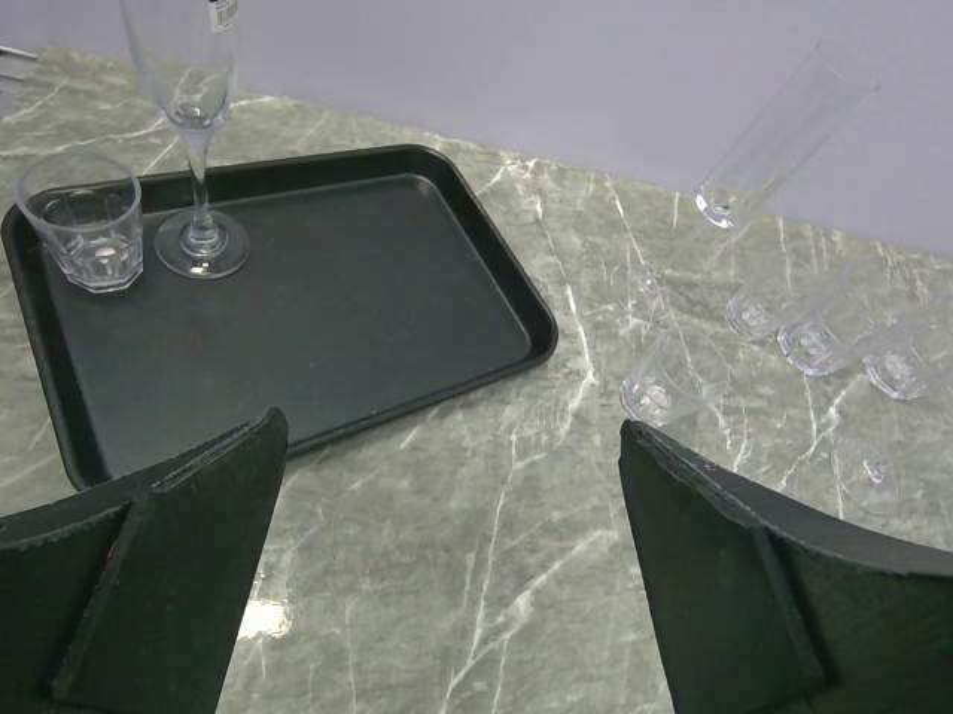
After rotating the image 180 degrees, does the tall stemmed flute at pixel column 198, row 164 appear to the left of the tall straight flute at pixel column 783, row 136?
no
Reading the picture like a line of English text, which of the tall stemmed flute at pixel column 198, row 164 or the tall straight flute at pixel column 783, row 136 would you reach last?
the tall straight flute
